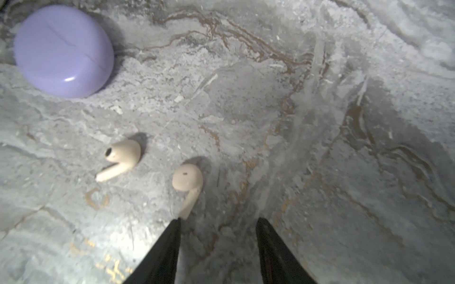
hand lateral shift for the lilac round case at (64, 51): Left by 0.085 m.
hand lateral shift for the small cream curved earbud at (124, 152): Left by 0.053 m.
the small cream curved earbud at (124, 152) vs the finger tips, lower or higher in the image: Higher.
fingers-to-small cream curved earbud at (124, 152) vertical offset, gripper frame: Up by 0.040 m.
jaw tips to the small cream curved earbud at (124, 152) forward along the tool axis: 0.016 m.
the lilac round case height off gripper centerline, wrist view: Up by 0.088 m.
